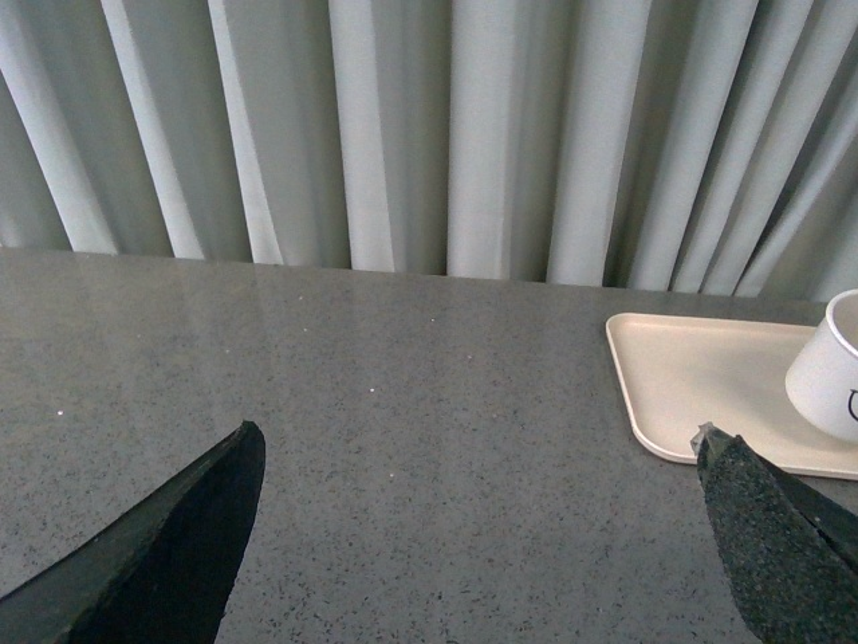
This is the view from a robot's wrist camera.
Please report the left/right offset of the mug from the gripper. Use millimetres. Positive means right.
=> +286
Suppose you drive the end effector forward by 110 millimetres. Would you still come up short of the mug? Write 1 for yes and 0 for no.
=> 1
